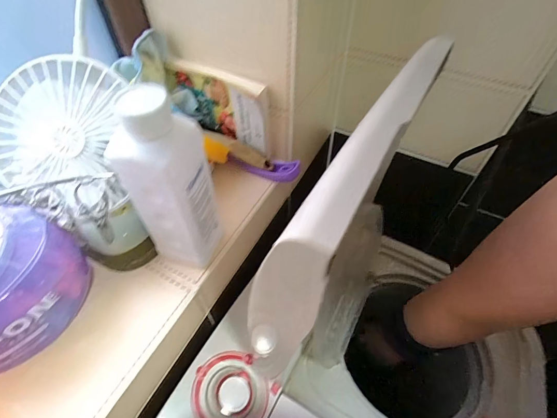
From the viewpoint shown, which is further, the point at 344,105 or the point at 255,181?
the point at 344,105

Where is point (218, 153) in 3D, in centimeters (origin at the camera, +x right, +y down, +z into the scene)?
(-7.9, -7.3, 42.1)

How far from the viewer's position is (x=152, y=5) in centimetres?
39.3

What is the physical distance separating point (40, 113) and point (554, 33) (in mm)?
549

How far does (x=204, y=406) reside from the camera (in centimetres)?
36.5

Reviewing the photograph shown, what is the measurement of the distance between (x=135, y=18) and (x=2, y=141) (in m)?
0.217

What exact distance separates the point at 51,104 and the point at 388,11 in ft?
1.707

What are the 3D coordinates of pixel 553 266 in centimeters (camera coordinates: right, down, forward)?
(22.0, 4.7, 26.6)

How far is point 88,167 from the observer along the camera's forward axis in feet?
1.001

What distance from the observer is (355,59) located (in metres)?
0.486

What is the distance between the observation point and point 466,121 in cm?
46.8

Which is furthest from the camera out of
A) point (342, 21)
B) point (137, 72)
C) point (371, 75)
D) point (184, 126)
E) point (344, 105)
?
point (344, 105)

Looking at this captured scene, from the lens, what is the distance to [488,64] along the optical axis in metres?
0.416

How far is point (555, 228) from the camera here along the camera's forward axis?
0.843 ft

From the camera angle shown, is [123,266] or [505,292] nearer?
[505,292]

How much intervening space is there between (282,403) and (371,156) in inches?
13.29

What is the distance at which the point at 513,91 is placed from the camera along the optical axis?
16.76 inches

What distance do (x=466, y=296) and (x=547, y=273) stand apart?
0.088m

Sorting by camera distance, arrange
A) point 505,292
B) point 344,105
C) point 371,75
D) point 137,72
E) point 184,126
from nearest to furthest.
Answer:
point 184,126
point 505,292
point 137,72
point 371,75
point 344,105

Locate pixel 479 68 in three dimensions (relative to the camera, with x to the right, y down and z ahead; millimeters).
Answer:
(257, -181, 423)

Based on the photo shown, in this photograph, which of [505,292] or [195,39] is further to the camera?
[195,39]

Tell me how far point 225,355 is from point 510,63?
0.505 m

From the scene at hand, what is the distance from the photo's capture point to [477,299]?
335 millimetres
